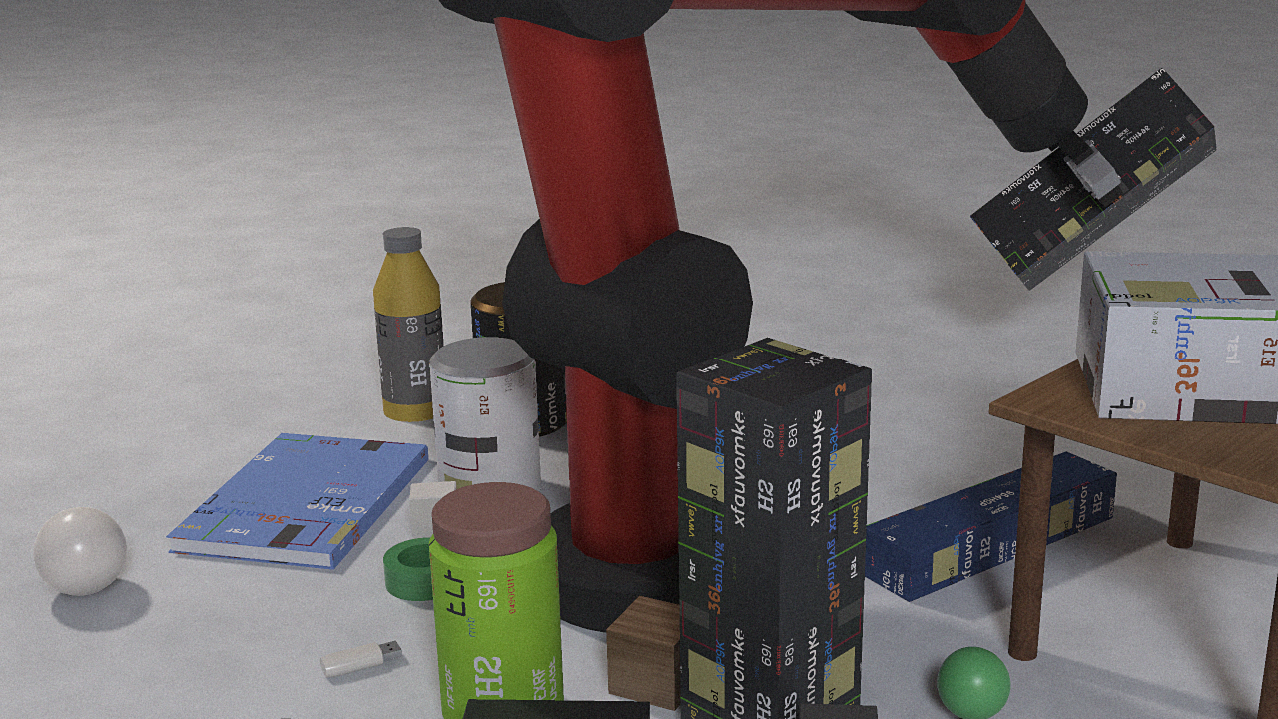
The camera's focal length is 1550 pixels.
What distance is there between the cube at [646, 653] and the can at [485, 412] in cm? about 26.6 centimeters
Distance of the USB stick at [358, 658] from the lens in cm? about 90.9 centimeters
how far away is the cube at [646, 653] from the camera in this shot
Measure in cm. about 86.4 centimeters
